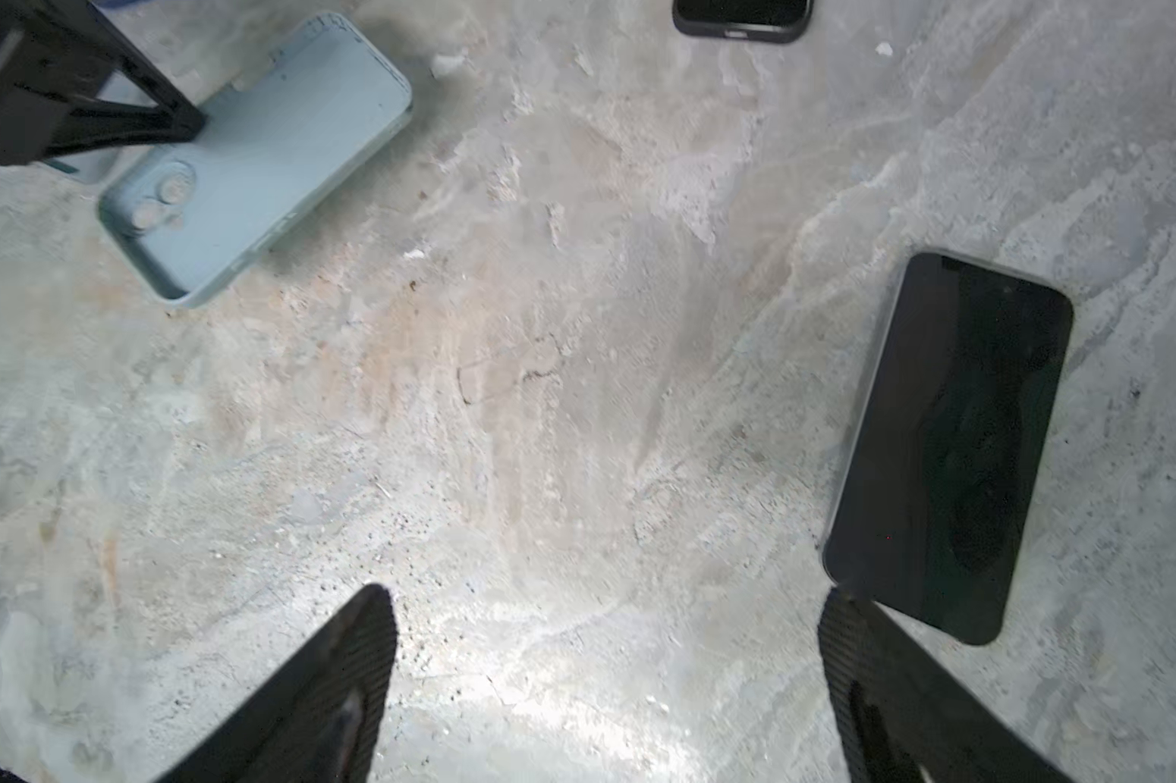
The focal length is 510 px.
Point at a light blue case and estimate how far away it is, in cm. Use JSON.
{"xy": [201, 206], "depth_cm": 24.9}
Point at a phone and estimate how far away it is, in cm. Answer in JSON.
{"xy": [919, 550], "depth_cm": 21.2}
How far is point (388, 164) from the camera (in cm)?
29.6
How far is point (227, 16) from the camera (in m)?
0.338
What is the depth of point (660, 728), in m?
0.217
